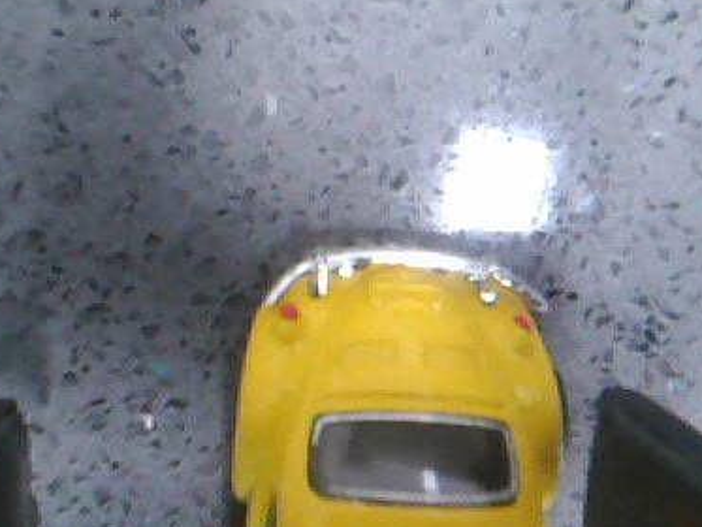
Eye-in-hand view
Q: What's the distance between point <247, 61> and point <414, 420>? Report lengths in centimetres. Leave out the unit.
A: 5.5
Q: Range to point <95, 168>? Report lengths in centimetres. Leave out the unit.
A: 13.2
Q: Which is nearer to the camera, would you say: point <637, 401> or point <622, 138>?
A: point <637, 401>
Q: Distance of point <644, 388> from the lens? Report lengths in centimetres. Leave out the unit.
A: 14.4
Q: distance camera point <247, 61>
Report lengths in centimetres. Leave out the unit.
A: 13.0
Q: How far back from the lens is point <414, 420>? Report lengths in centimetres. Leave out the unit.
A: 11.2
